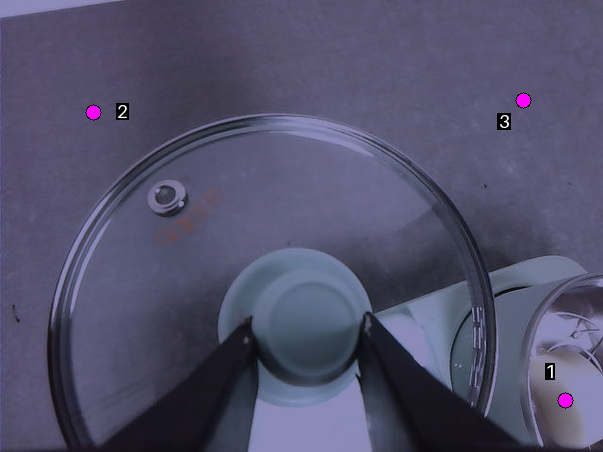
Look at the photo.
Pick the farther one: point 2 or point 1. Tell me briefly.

It's point 2.

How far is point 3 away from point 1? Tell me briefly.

Approximately 34.3 centimeters.

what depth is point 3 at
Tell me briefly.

That's 49.5 centimeters.

